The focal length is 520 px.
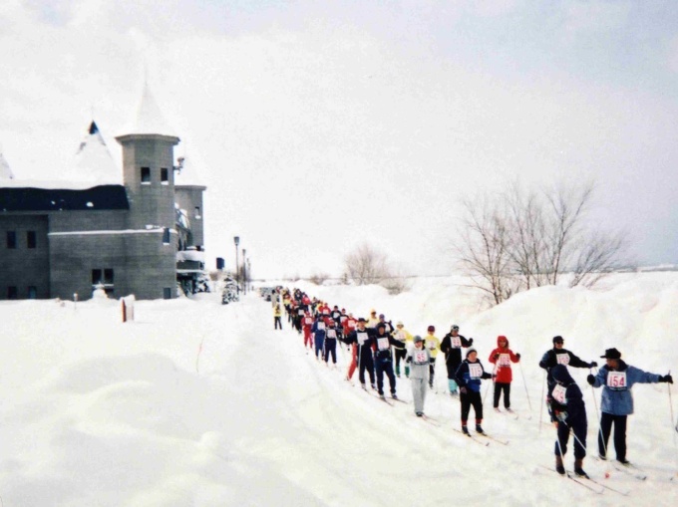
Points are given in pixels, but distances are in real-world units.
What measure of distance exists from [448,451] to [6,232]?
2003 inches

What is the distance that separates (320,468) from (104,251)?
44.9 meters

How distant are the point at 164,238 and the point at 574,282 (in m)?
36.1

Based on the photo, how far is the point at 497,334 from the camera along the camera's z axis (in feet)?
57.4

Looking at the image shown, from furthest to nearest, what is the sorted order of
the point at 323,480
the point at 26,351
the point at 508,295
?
the point at 508,295 > the point at 26,351 > the point at 323,480

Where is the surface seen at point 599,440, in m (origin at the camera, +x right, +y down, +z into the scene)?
(4.29, 3.09, 8.51)

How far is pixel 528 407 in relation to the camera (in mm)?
11227

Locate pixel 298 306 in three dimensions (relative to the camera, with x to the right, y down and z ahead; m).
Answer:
(-2.08, 2.73, 26.67)

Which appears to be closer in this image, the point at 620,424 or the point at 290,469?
the point at 290,469

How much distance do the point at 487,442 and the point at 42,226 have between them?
4963 centimetres

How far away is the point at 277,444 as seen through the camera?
24.6ft

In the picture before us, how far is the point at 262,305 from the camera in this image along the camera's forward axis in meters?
52.2

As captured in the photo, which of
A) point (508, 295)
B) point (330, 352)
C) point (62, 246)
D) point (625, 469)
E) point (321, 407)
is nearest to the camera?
point (625, 469)

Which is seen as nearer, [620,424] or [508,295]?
[620,424]

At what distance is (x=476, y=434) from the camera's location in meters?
9.20

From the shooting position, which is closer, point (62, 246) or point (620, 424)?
point (620, 424)

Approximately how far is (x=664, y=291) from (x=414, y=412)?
34.0 feet

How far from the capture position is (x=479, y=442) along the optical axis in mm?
8719

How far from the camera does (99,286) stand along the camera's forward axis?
4591cm

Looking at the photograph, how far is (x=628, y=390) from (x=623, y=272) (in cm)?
1829

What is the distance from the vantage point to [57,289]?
45.6 meters

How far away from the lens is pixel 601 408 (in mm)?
8203

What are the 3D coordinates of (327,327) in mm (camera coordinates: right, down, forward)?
(-376, 2419, 16938)
